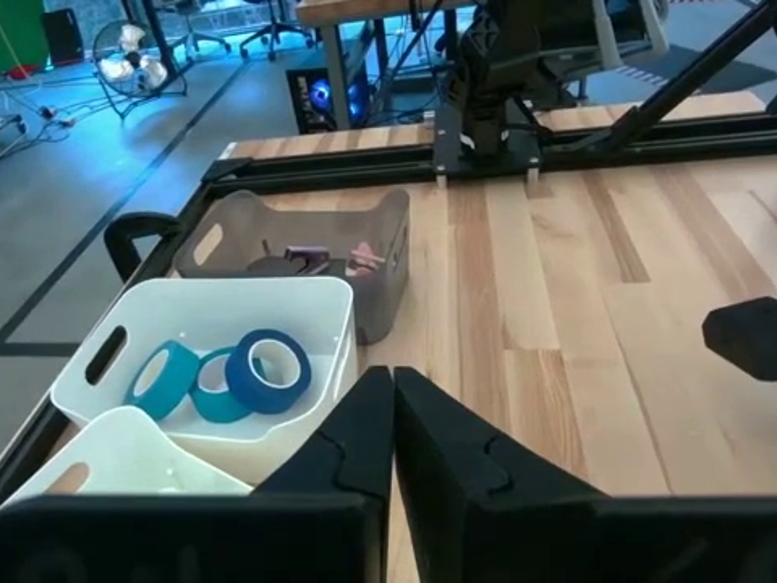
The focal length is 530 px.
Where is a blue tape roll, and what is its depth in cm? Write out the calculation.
Position in the image: (267, 395)
Edges: (240, 402), (295, 341)
Size in pixels = √((295 − 240)² + (402 − 341)²) = 82 px
Real size ≈ 6.3 cm
Depth = focal length × real size ÷ size in pixels = 530 × 6.3 ÷ 82 = 40.7 cm
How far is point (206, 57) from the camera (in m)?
4.759
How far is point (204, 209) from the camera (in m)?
0.690
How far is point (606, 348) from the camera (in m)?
0.407
